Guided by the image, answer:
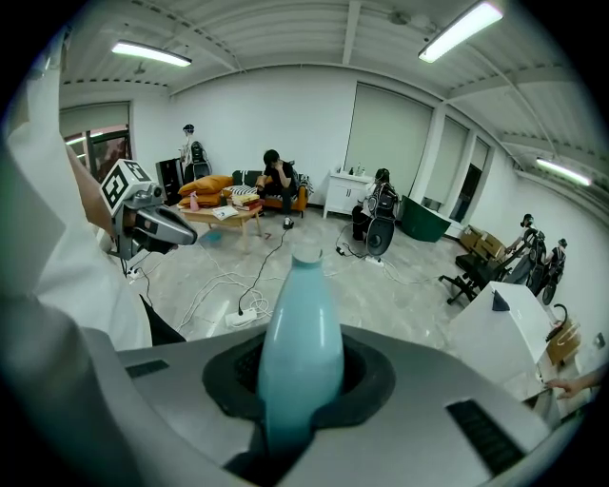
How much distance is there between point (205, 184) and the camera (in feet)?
4.067

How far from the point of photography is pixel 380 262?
5.163ft

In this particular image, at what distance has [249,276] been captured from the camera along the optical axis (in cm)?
126.7

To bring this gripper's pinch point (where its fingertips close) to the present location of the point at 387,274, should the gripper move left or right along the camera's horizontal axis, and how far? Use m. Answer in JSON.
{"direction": "right", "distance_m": 0.936}

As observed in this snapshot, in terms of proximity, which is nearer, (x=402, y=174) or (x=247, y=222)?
(x=247, y=222)

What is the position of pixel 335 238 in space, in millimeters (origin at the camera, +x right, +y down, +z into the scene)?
(438, -160, 1971)

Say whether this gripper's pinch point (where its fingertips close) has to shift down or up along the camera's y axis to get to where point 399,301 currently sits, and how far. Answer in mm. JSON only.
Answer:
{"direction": "down", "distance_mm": 430}

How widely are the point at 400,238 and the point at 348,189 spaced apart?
1.226 meters

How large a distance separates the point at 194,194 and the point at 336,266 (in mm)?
1672

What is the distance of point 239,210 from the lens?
1326mm

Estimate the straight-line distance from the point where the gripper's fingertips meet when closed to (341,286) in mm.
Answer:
1250

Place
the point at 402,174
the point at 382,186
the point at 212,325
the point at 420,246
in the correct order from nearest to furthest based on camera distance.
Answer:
the point at 212,325 < the point at 382,186 < the point at 420,246 < the point at 402,174

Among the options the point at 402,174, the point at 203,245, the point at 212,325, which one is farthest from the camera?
the point at 402,174

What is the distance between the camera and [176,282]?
1067 millimetres

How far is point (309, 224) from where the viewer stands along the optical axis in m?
2.244

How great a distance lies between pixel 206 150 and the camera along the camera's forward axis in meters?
2.327

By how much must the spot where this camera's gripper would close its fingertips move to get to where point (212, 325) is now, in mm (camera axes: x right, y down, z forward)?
(-638, 484, 742)

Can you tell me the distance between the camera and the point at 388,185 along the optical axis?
1.434 metres

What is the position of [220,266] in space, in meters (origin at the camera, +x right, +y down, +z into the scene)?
(-0.834, 0.170, 1.314)

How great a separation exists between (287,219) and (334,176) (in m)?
0.992

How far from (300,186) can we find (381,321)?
79.49 inches

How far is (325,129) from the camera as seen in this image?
202.8 centimetres

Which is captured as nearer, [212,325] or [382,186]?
[212,325]

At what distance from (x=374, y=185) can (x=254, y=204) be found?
1.369m

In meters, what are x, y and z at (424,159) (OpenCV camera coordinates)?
(2.336, -1.752, 2.021)

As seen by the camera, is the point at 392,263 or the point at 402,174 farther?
the point at 402,174

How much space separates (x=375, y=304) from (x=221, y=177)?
2.031 m
